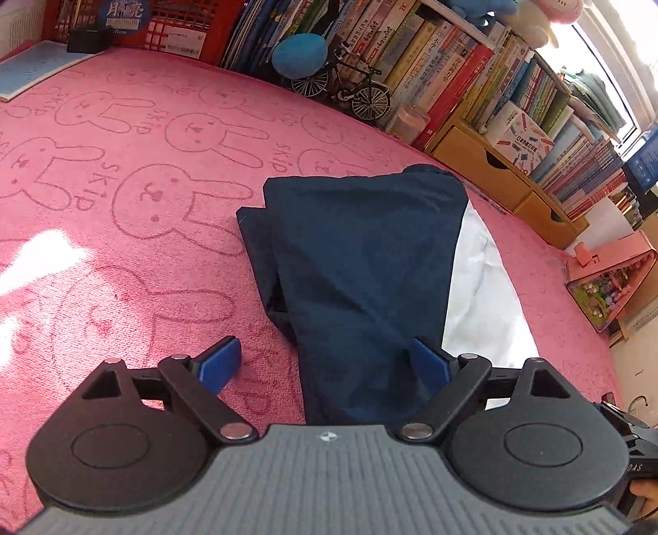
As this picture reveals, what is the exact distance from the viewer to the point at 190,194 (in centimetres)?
20.3

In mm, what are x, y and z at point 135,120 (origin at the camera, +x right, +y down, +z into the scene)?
(-179, -135, 221)

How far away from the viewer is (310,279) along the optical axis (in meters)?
0.146

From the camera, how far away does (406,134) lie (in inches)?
18.13

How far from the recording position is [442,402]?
0.069 metres

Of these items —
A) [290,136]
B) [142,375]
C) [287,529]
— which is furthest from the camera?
[290,136]

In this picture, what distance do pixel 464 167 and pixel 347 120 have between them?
23.4 centimetres

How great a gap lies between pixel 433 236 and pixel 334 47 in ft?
1.189

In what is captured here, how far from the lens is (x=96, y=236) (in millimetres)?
150

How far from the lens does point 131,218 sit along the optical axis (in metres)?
0.169

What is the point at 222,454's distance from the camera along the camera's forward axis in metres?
0.051

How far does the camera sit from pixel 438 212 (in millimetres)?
196

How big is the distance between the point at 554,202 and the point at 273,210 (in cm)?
69.5

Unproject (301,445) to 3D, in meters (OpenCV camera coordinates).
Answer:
(-0.005, 0.036, 0.055)

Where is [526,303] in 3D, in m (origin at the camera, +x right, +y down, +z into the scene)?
(0.280, 0.052, 0.366)

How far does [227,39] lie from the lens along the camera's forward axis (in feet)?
1.051

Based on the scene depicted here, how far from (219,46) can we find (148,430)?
0.448 m

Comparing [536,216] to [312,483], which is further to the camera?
[536,216]

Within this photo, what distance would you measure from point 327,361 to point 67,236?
6.78 inches

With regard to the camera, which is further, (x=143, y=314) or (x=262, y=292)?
(x=262, y=292)

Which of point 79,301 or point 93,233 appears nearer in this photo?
point 79,301

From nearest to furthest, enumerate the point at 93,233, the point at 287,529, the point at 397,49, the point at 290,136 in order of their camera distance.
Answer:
the point at 287,529 → the point at 93,233 → the point at 290,136 → the point at 397,49

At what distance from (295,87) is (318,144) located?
0.145 meters
